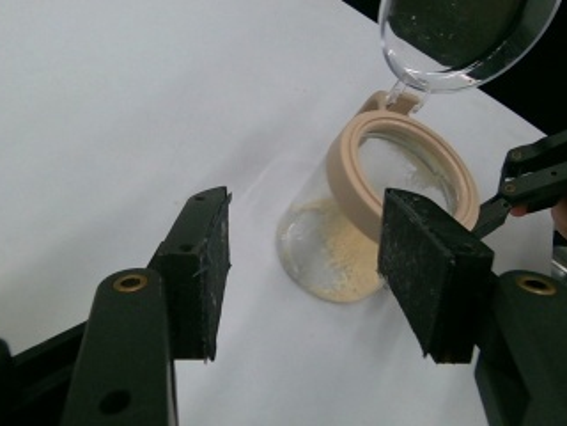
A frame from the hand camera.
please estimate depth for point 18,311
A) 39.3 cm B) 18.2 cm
B)
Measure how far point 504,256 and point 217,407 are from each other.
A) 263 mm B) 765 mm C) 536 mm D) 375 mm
A)
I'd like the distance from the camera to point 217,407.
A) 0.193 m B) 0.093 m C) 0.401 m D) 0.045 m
A)
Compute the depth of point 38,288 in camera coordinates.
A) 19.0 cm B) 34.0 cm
A)
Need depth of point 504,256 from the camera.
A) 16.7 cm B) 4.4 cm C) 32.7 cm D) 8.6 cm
C)
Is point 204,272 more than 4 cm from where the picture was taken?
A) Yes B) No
A)
